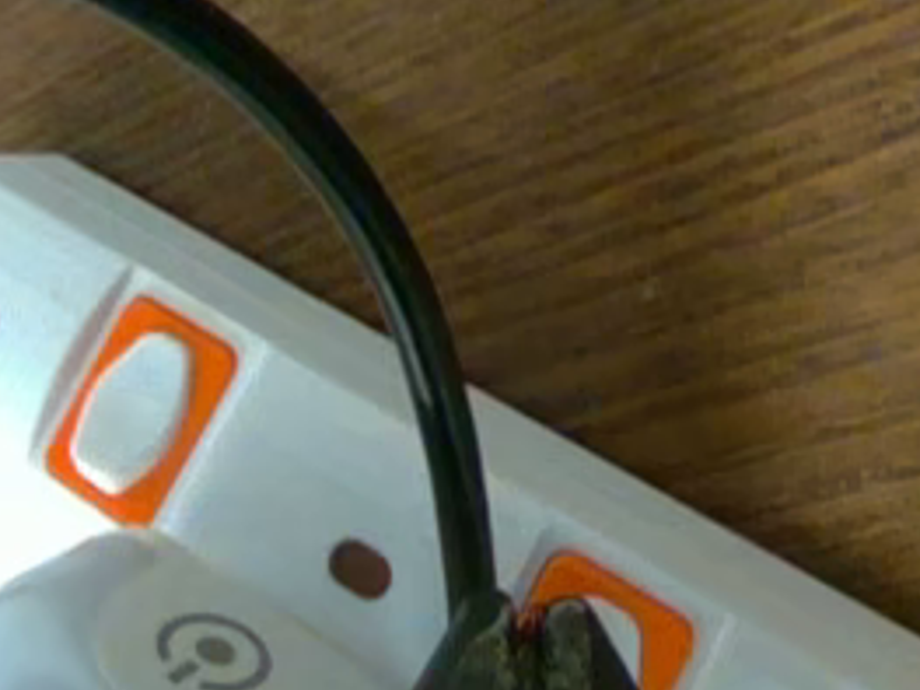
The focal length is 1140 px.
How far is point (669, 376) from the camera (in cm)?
12.4
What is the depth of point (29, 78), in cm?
15.4
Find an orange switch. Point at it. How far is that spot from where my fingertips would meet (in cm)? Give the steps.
Where the fingertips would meet: at (533, 650), depth ~ 9.5 cm
Orange switch: at (152, 390), depth ~ 12.1 cm
Ahead = object depth - fingertip depth = 12.1 - 9.5 = 2.6 cm
Right of the fingertips ~ -4.1 cm
Down from the fingertips ~ -1.8 cm
Total distance = sqrt(ahead**2 + right**2 + down**2) = sqrt(2.6**2 + (-4.1)**2 + (-1.8)**2) = 5.2 cm
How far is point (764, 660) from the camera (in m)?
0.104
